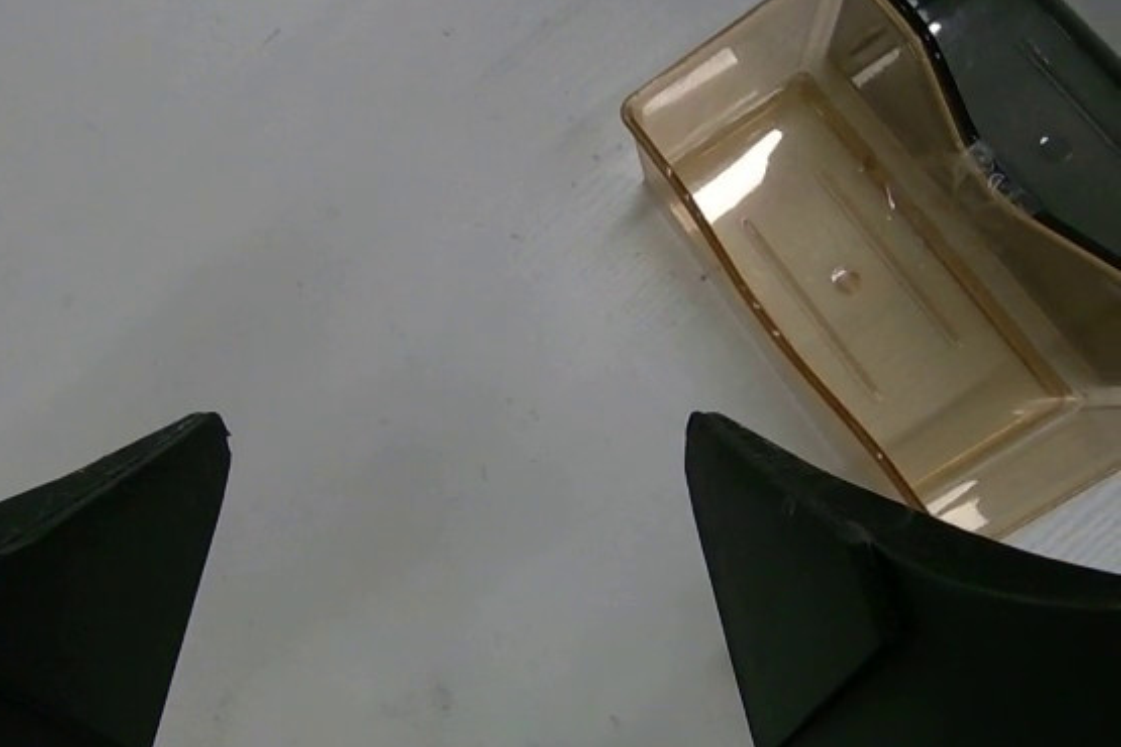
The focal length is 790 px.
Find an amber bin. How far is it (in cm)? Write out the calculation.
Location: (934, 322)
Edges: (736, 23), (1074, 493)
Apparent size = √((1074 − 736)² + (493 − 23)²) = 579 px
Actual size ≈ 18.8 cm
Depth = focal length × actual size ÷ apparent size = 790 × 18.8 ÷ 579 = 25.7 cm
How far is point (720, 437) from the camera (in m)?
0.131
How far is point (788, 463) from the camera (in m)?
0.113
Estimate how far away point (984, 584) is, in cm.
6.7
